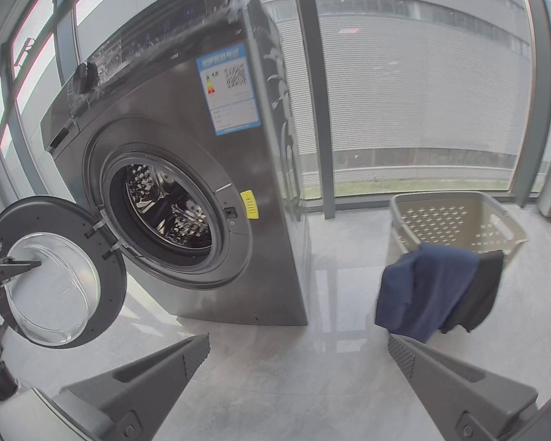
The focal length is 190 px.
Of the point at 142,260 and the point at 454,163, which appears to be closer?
the point at 142,260

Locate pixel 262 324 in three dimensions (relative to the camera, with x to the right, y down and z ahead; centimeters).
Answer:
(-5.1, 35.1, 60.2)

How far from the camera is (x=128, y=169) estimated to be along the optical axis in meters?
0.407

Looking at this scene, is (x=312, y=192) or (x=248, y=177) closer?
(x=248, y=177)

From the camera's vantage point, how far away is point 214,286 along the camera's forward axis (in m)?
0.507

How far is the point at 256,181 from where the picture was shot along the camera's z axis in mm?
302

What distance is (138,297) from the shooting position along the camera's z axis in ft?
2.797

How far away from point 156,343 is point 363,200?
1261mm

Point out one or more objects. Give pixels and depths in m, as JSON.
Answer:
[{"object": "blue garment", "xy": [423, 285], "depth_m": 0.311}]

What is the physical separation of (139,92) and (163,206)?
0.524m

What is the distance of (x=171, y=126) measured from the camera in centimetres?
26.9

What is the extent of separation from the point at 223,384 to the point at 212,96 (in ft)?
2.373

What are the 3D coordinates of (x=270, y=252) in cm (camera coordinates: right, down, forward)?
(-1.0, 6.5, 38.9)

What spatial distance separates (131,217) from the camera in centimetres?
48.4

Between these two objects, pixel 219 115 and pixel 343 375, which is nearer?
pixel 219 115

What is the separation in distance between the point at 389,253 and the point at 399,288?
244mm

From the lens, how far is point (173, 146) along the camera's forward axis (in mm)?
294

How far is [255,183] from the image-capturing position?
304 mm
